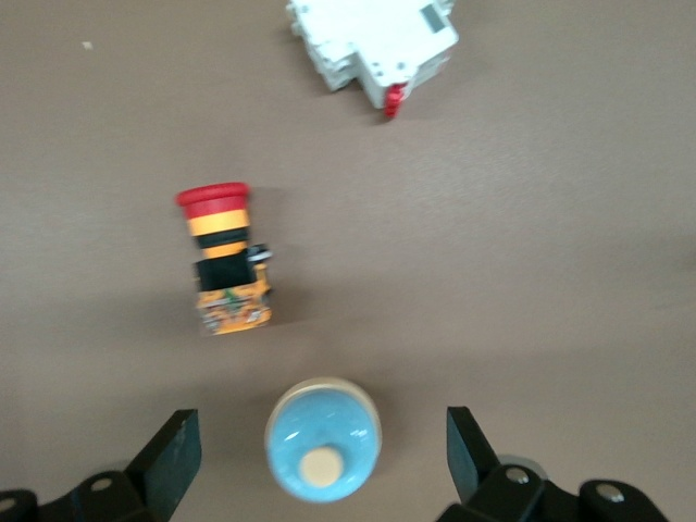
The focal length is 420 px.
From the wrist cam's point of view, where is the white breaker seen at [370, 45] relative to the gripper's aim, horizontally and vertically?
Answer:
Move the gripper 2.1 cm right and 16.0 cm up.
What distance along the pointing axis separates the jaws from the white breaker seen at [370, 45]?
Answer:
About 6.0 cm, forward only.
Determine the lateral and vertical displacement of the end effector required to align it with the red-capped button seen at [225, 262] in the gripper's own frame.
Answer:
In the tool frame, pointing the fingers straight at the red-capped button seen at [225, 262] calls for a shift of 5.2 cm left and 5.4 cm up.
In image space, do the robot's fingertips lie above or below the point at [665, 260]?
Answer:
In the image, the robot's fingertips are below the point at [665, 260].
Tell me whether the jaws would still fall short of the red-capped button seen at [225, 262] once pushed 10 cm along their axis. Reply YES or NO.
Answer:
NO
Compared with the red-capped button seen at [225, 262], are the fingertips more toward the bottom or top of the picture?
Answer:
The fingertips are nearer the bottom of the picture than the red-capped button seen at [225, 262].
